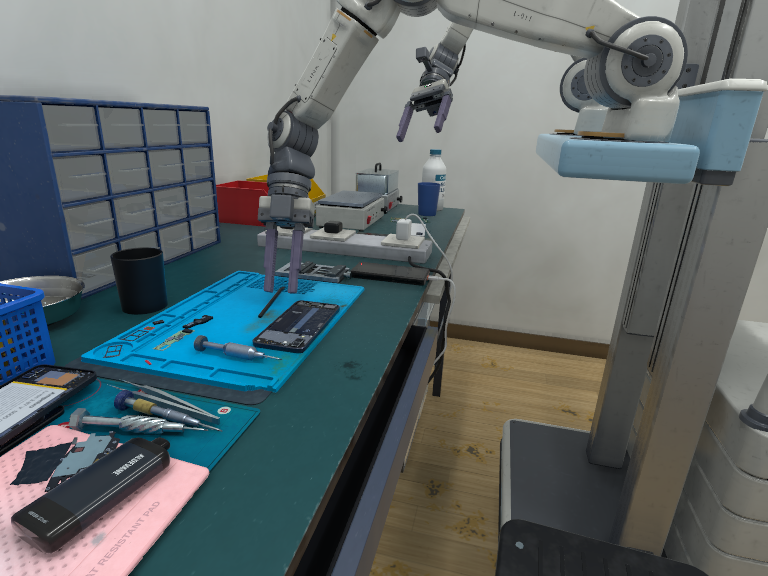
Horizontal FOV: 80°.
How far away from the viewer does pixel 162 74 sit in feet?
3.599

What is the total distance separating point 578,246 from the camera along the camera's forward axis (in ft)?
6.872

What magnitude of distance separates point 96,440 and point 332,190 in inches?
78.03

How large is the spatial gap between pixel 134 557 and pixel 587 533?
98.5 centimetres

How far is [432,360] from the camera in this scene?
0.716 m

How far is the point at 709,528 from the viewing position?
79.7 centimetres

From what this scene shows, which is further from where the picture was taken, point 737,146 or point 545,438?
point 545,438

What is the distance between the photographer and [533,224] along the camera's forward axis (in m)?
2.111

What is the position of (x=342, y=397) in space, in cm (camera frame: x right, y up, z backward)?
(-4.5, -11.9, -50.2)

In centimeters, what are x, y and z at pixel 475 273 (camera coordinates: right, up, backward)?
(44.8, 7.1, -225.2)

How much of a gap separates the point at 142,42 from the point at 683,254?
3.870 ft

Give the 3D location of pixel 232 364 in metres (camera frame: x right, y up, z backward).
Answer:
(-0.181, -0.092, -0.551)

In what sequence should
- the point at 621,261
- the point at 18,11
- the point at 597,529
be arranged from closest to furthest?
the point at 18,11 < the point at 597,529 < the point at 621,261

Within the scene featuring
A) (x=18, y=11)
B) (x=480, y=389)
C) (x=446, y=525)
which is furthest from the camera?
(x=480, y=389)

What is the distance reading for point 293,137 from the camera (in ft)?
2.341

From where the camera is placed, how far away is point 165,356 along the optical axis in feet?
1.849

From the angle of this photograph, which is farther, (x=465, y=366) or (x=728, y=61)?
(x=465, y=366)

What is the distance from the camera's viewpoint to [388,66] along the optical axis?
2043mm

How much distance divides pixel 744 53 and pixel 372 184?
98.3 centimetres

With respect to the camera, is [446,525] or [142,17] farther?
[446,525]

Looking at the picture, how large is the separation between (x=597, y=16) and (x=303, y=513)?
0.676m

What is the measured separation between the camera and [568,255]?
211.8 cm

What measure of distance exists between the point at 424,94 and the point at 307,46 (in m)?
1.055
